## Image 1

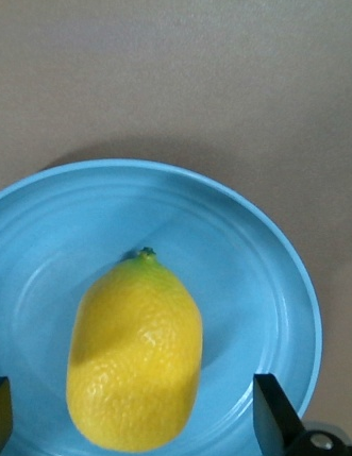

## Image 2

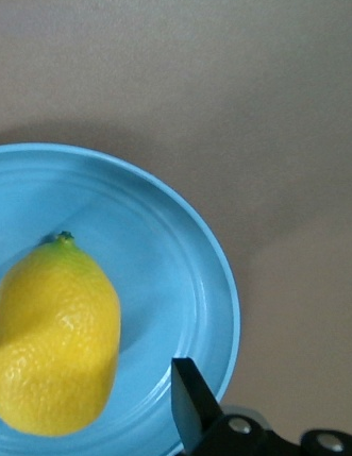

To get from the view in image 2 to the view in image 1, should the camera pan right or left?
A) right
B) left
B
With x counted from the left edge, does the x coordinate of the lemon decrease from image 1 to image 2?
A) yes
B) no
A
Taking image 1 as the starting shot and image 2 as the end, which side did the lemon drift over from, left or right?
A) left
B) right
B
